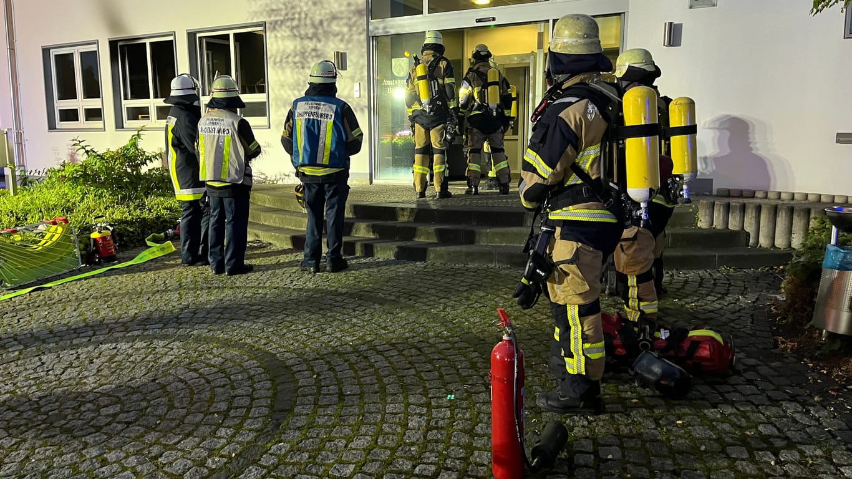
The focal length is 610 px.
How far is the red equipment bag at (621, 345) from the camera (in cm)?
401.2
